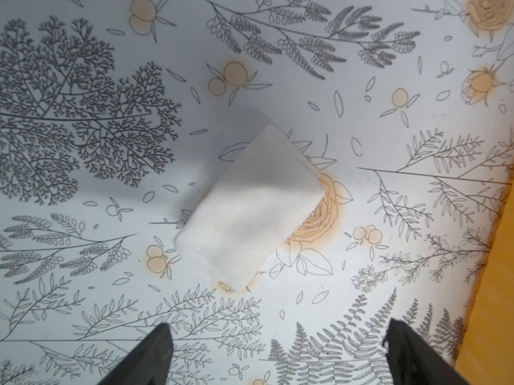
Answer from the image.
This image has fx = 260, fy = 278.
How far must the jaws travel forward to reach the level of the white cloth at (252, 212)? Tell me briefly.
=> Something like 2.3 in.
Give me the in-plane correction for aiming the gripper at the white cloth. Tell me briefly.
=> You'd go 0.5 in left and 0.4 in up.
